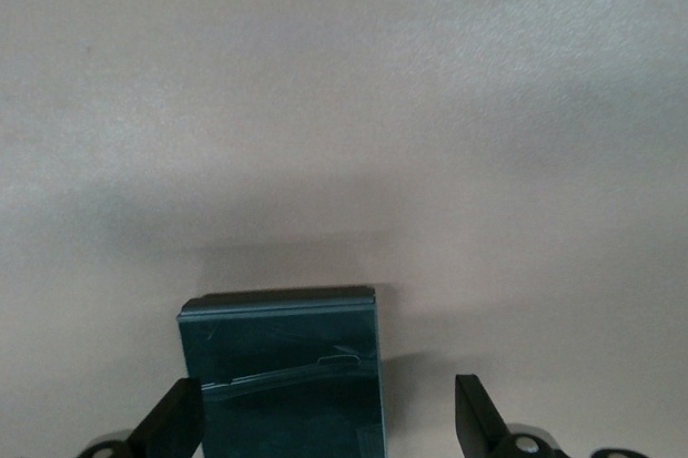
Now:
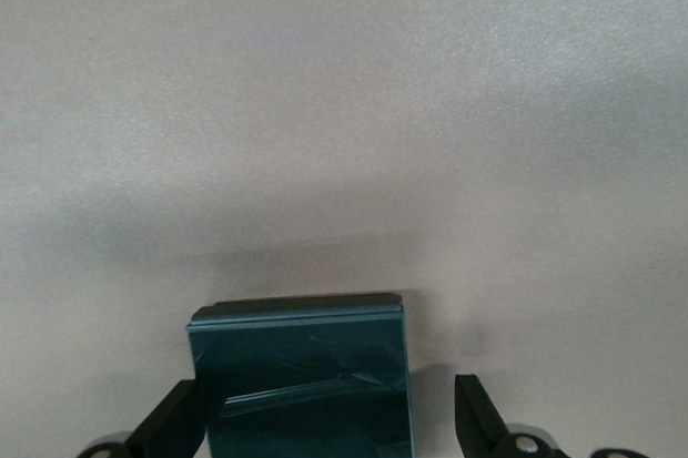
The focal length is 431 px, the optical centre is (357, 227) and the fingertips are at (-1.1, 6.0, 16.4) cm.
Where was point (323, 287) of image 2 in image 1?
[303, 281]
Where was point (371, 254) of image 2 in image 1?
[347, 250]
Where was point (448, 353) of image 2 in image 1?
[418, 341]
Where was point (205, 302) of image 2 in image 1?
[194, 294]
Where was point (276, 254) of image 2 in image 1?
[260, 250]
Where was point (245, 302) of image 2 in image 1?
[231, 294]
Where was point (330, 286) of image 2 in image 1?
[309, 280]
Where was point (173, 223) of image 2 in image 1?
[165, 220]
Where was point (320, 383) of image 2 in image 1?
[301, 368]
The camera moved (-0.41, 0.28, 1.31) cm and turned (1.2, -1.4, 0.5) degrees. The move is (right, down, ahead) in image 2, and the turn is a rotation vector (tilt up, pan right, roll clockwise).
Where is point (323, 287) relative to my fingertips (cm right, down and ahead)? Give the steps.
In image 1: (303, 281)
Lens distortion: small
With the camera's turn undone = (303, 281) rotated by (-1.2, 1.4, -0.5) degrees = (314, 290)
Disparity in x = 314 - 323 = -9 px, too small to triangulate
Depth by eye ≈ 14.8 cm
Right of the camera = (x - centre x) · depth / focal length = (323 - 357) · 14.8 / 431 = -1.2 cm
Down from the camera = (y - centre y) · depth / focal length = (287 - 227) · 14.8 / 431 = 2.1 cm
From the fingertips = (right, down, depth) - fingertips = (-1.2, 2.1, 14.8) - (-1.1, 6.0, 16.4) = (-0.1, -3.9, -1.6) cm
Between the fingers? no
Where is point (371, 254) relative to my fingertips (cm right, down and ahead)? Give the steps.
In image 1: (347, 250)
Lens distortion: small
With the camera's turn undone = (347, 250) rotated by (-1.2, 1.4, -0.5) degrees = (358, 259)
Disparity in x = 358 - 371 = -13 px
Pixels from centre = 358 - 357 = 1 px
Depth = (focal length · move right - pixels from centre · move ahead) / disparity = (431 · (-0.41) - 1 · 1.31) / (-13) = (-176.71 - 1.31) / (-13) = -178.02 / (-13) = 13.7 cm
Right of the camera = (x - centre x) · depth / focal length = (371 - 357) · 13.7 / 431 = 0.4 cm
Down from the camera = (y - centre y) · depth / focal length = (254 - 227) · 13.7 / 431 = 0.9 cm
From the fingertips = (right, down, depth) - fingertips = (0.4, 0.9, 13.7) - (-1.1, 6.0, 16.4) = (1.5, -5.1, -2.7) cm
Between the fingers? no
